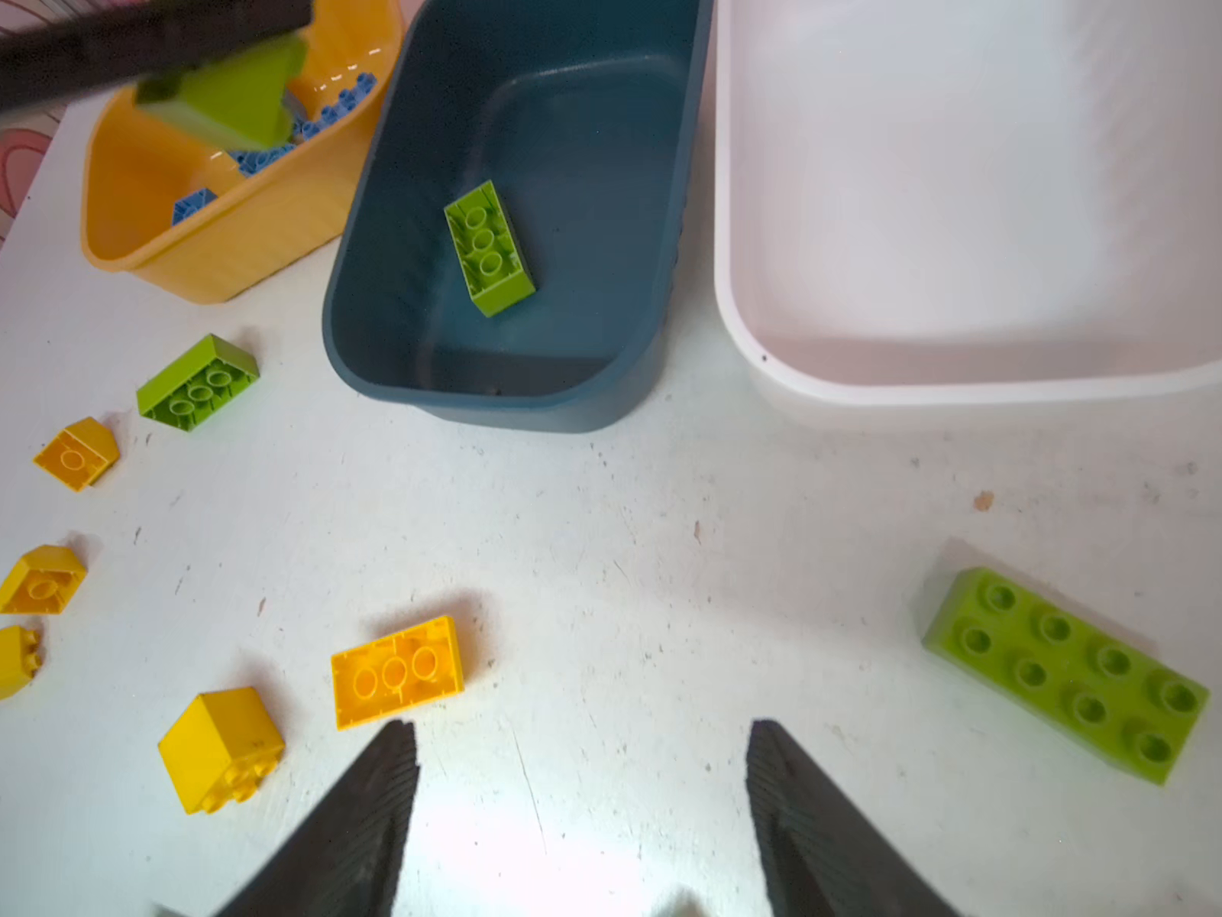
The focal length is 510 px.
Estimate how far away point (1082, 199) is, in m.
0.215
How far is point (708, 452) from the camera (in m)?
0.238
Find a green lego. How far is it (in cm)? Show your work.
Location: (1067, 675)
Opposite edges: (1042, 713), (1091, 624)
Apparent size = √((1091 - 1042)² + (713 - 624)²) = 102 px
Actual size ≈ 3.2 cm
Depth = focal length × actual size / apparent size = 510 × 3.2 / 102 = 16.0 cm
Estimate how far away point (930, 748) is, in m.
0.186
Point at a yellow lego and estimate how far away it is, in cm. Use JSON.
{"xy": [397, 671], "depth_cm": 23.9}
